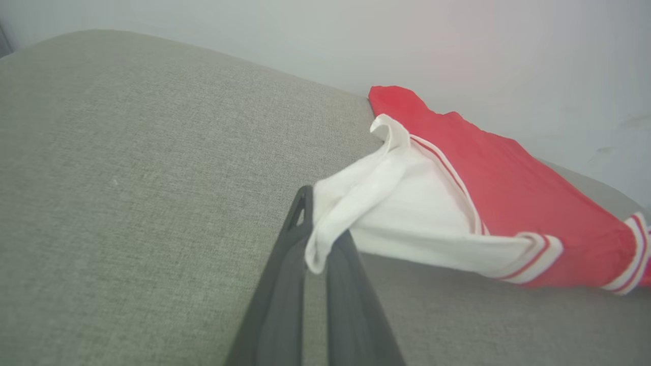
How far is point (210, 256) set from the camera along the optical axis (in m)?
0.14

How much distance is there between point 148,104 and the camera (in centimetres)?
21.5

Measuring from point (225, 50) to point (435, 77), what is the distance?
0.43 metres

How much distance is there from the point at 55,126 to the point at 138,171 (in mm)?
79

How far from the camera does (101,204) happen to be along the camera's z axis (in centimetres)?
14.5

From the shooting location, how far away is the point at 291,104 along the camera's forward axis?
0.915ft

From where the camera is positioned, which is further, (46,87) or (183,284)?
(46,87)

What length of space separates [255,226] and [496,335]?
180mm

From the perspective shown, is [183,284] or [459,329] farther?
[459,329]

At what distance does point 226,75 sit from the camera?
0.949 ft

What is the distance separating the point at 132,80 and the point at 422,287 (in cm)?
31.2

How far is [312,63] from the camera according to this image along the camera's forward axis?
1.647 ft

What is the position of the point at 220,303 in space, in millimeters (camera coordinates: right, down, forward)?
(-54, 68, 131)

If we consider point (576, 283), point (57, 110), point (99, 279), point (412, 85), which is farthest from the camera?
point (412, 85)

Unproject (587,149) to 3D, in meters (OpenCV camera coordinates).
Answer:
(0.697, -0.070, 0.619)

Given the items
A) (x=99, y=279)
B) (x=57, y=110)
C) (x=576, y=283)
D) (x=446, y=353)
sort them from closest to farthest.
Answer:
(x=99, y=279) < (x=446, y=353) < (x=57, y=110) < (x=576, y=283)

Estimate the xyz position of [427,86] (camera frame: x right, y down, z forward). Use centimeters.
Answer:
(22.2, -19.0, 52.5)

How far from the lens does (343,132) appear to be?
268 mm

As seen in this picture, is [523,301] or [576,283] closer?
[523,301]

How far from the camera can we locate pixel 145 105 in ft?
0.70

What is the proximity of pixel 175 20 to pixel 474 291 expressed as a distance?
606 mm

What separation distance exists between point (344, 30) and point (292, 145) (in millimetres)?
340

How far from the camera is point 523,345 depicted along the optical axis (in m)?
0.16
